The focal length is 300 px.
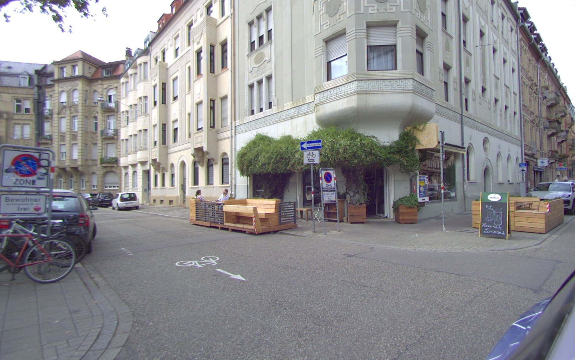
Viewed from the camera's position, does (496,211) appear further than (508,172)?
No

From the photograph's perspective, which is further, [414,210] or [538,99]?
[538,99]

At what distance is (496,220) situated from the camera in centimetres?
829

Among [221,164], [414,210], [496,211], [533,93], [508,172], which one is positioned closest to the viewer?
[496,211]

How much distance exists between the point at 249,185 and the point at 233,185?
5.36 feet

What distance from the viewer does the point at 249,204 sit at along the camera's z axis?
39.1 feet

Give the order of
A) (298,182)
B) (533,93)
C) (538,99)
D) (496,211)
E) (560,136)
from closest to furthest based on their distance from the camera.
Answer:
(496,211) < (298,182) < (533,93) < (538,99) < (560,136)

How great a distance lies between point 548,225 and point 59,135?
51.2 meters

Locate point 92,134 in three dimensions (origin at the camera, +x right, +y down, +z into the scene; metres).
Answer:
(-26.43, -5.61, 41.21)

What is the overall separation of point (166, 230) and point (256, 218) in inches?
139

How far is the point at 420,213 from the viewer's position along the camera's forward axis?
12.2 m

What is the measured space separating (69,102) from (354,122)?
44455mm

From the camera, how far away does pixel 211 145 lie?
19.9 m

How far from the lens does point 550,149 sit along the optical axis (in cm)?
3479

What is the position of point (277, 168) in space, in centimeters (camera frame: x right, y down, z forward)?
(-29, -37, 1331)

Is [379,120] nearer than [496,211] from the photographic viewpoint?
No

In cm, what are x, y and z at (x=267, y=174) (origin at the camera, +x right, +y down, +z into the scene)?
(-80, -12, 1502)

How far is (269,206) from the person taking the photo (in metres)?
10.9

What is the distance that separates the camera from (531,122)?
2829 centimetres

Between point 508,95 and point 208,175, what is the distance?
2383 centimetres

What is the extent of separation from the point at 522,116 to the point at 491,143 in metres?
10.1

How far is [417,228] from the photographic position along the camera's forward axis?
9928 millimetres

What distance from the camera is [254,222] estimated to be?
385 inches
